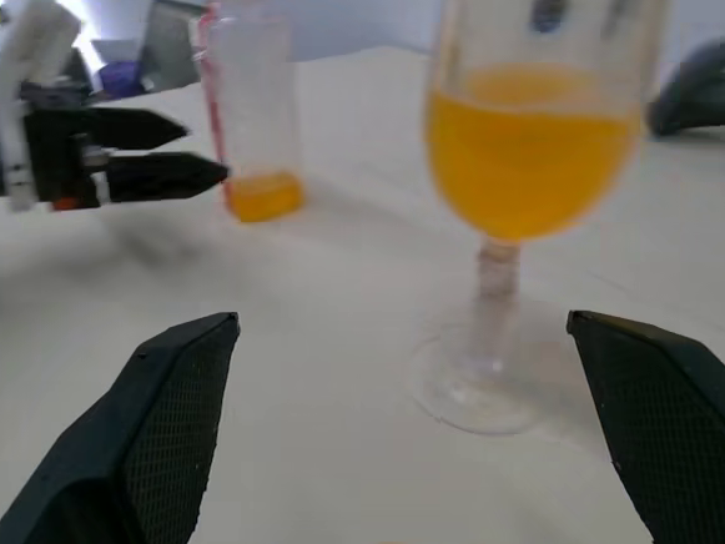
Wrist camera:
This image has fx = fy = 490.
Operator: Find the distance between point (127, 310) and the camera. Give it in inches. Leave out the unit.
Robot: 11.0
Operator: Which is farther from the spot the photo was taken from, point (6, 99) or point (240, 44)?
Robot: point (240, 44)
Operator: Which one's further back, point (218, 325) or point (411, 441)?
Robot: point (411, 441)
